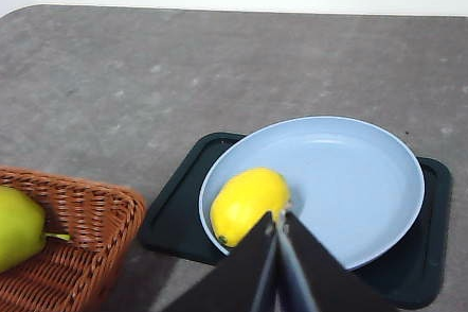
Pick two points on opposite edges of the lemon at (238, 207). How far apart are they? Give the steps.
Real span ≈ 7.1 cm
Edges: (212, 225), (283, 178)
Apparent span = √((283 − 212)² + (225 − 178)²) = 85 px
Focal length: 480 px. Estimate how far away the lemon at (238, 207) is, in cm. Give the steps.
Distance from the camera = focal length × real span ÷ apparent span = 480 × 7.1 ÷ 85 = 40.1 cm
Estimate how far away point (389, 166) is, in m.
0.45
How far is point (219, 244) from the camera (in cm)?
38.8
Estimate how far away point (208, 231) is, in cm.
39.6
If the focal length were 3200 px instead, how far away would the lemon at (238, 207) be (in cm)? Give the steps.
Distance from the camera = focal length × real span ÷ apparent span = 3200 × 7.1 ÷ 85 = 267.3 cm
